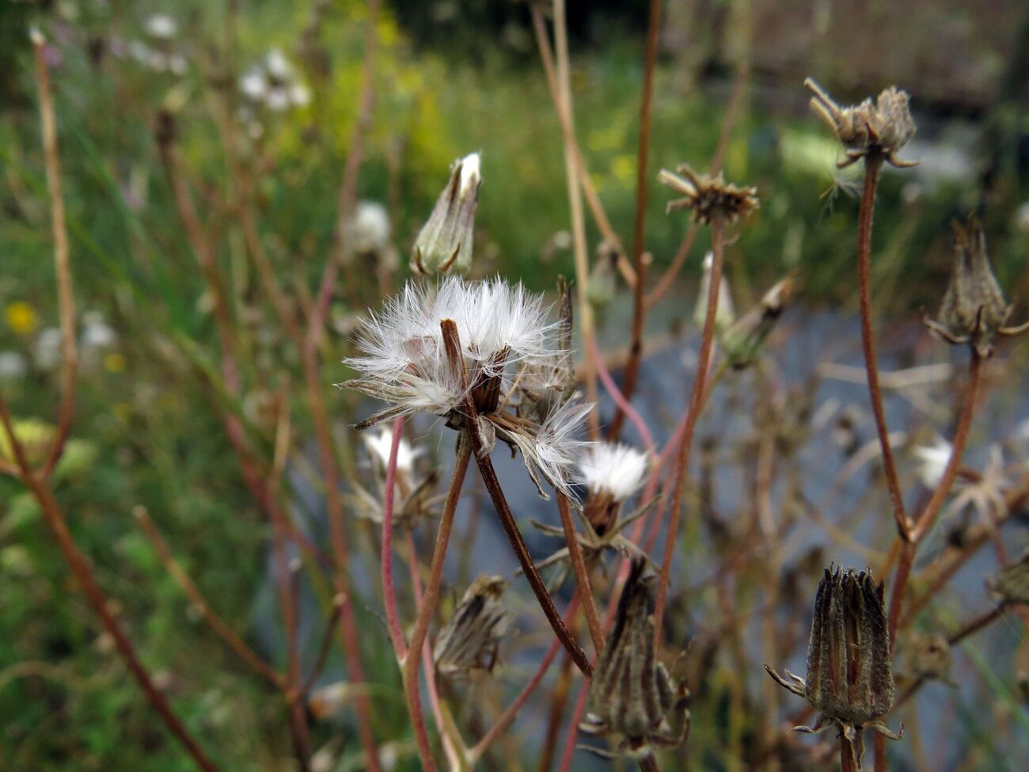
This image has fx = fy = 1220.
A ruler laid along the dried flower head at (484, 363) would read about 20 mm.
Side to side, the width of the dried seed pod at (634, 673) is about 7 mm.
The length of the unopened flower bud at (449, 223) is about 12 mm.
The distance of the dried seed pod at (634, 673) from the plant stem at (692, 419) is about 24 mm.
